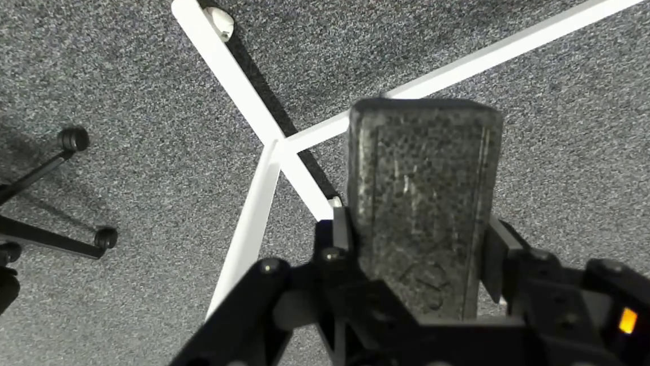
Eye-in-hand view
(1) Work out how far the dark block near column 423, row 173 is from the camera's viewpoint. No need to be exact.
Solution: 141 mm
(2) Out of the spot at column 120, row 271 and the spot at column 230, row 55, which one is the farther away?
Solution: The spot at column 120, row 271
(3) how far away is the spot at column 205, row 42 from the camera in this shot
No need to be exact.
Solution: 849 mm
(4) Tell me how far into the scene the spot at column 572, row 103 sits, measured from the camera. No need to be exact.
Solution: 995 mm
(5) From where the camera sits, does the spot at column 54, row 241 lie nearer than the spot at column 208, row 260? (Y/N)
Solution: Y
